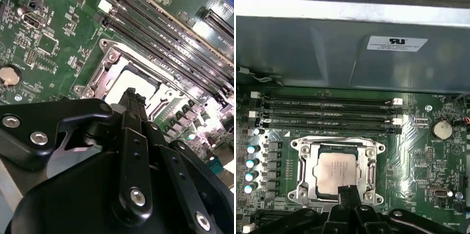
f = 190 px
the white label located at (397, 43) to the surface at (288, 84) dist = 0.140 m
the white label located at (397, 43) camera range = 0.108 m
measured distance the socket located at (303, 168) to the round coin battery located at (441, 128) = 0.154 m
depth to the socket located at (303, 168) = 0.200 m
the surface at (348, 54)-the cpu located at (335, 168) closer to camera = the surface at (348, 54)
